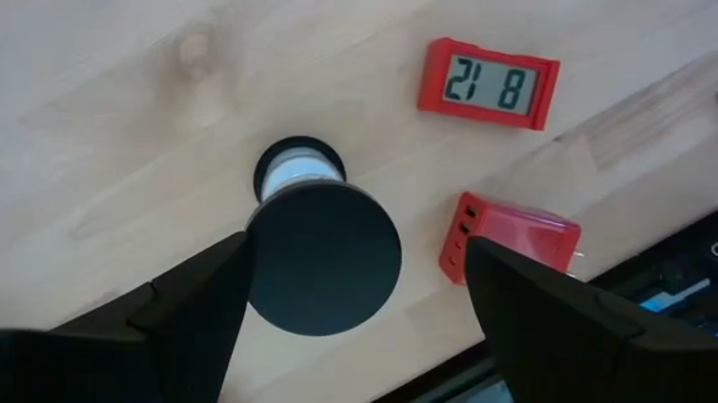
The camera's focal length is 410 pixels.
> Reading across the image the way English is read, which one comes later, the black cylinder seen at (325,258) or the red clock?
the red clock
> Suppose the image is rotated so its right edge becomes the top edge. Would the black cylinder seen at (325,258) be below or above the red clock?
below
> A curtain is raised over the photo from its bottom edge. Which of the red clock or the black cylinder seen at (325,258) gets covered first?
the black cylinder
> Does the red clock fail to be farther from the lens than the black cylinder seen at (325,258)?
no
